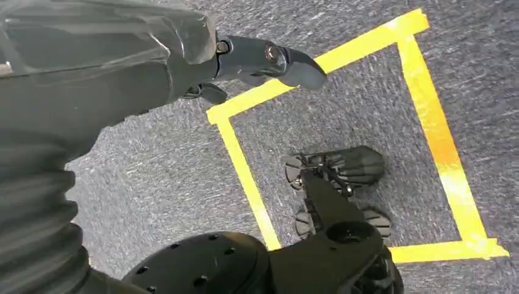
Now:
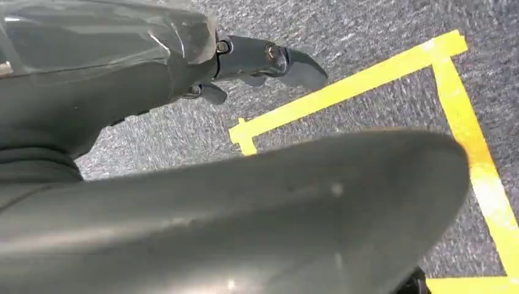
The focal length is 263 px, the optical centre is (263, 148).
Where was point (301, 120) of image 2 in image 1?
[275, 99]
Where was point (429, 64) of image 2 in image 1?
[395, 42]
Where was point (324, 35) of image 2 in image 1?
[295, 14]
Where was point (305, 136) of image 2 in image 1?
[280, 116]
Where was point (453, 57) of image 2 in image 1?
[416, 35]
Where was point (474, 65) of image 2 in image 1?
[435, 42]
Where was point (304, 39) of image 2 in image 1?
[276, 18]
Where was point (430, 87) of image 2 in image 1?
[395, 64]
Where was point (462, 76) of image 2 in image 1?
[424, 54]
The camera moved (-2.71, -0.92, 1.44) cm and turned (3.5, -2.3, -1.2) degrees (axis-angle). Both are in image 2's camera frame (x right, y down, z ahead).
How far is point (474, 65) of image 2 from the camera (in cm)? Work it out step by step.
Match in image 1: (435, 42)
Lens distortion: small
With the camera's turn undone = (435, 42) rotated by (-3.5, 2.3, 1.2) degrees = (448, 61)
Shift in x = 448 − 474 = -26 px
Pixels from centre = 448 − 263 = 185 px
Depth = (focal length × move right − pixels from centre × move ahead) / shift = (263 × (-2.71) − 185 × 1.44) / (-26) = (-712.73 − 266.4) / (-26) = -979.13 / (-26) = 37.7 cm
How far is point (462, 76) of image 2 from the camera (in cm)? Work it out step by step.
Match in image 1: (424, 54)
Lens distortion: small
With the camera's turn undone = (424, 54) rotated by (-3.5, 2.3, 1.2) degrees = (437, 73)
Shift in x = 437 − 462 = -25 px
Pixels from centre = 437 − 263 = 174 px
Depth = (focal length × move right − pixels from centre × move ahead) / shift = (263 × (-2.71) − 174 × 1.44) / (-25) = (-712.73 − 250.56) / (-25) = -963.29 / (-25) = 38.5 cm
